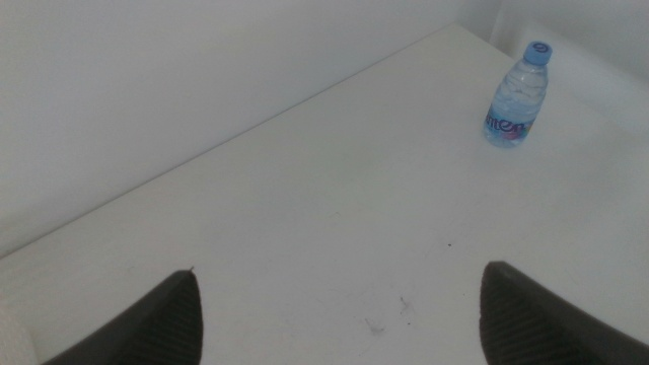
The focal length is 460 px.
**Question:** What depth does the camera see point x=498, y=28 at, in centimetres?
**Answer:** 97.6 cm from the camera.

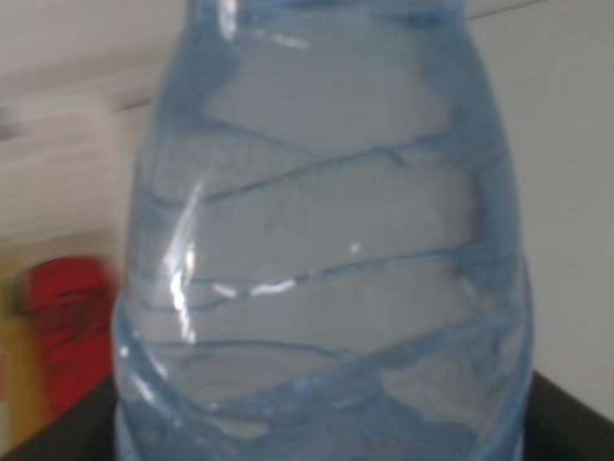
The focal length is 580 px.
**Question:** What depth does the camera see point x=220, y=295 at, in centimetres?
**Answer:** 24.4 cm from the camera.

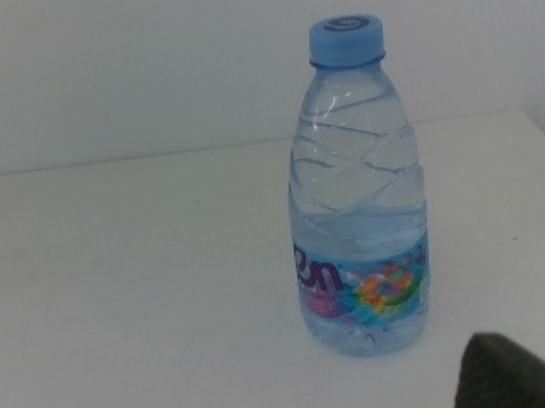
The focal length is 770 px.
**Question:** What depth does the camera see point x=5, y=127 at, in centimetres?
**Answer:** 62.0 cm from the camera.

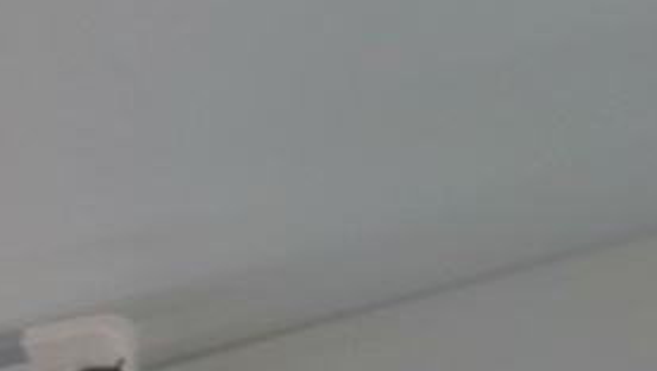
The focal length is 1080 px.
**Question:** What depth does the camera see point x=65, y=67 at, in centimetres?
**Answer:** 58.0 cm from the camera.

